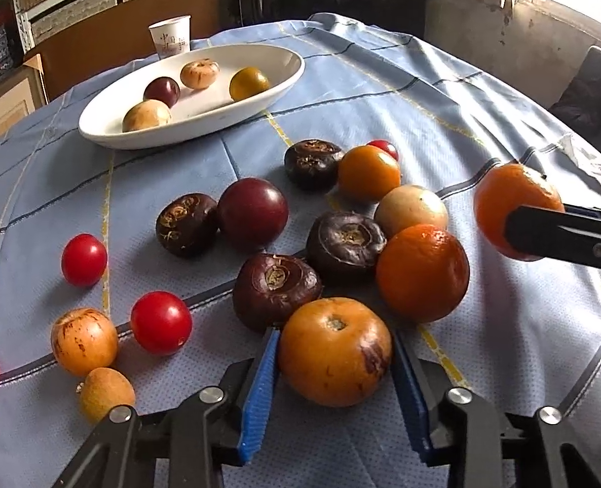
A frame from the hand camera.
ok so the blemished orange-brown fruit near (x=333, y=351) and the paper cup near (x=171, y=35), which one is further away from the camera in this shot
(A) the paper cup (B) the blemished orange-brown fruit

(A)

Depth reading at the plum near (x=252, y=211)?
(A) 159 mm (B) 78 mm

(A)

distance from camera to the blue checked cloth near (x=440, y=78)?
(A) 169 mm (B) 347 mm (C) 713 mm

(B)

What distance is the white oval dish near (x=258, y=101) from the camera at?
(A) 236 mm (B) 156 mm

(A)

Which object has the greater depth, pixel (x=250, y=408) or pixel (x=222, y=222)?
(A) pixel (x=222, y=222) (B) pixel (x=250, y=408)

(A)

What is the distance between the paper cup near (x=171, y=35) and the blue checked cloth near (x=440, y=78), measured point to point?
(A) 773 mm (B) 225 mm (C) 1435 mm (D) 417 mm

(D)

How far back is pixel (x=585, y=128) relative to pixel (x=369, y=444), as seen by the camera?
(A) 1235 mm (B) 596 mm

(B)

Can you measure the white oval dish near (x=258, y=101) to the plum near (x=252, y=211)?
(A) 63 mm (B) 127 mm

(B)

